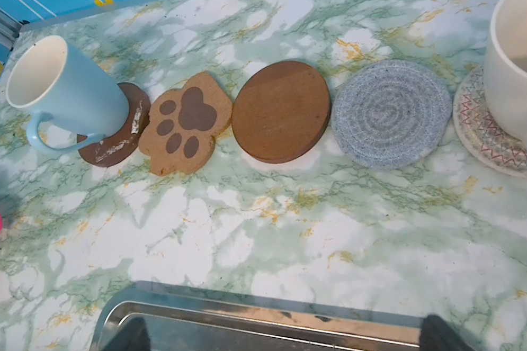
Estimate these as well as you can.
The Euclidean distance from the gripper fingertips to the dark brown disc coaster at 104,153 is 415 mm.
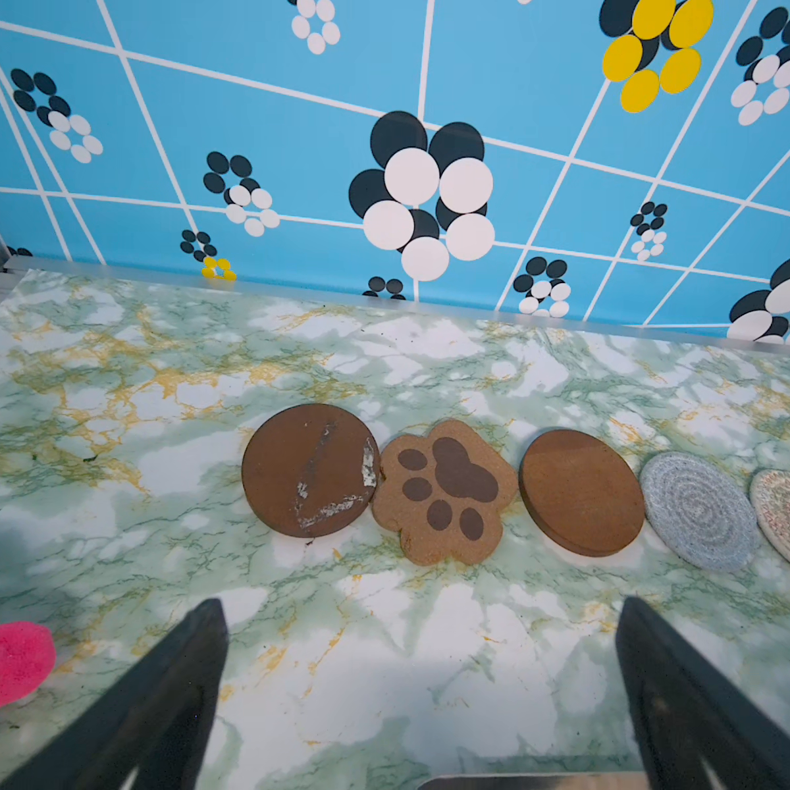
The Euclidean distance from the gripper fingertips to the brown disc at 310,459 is 291 mm.
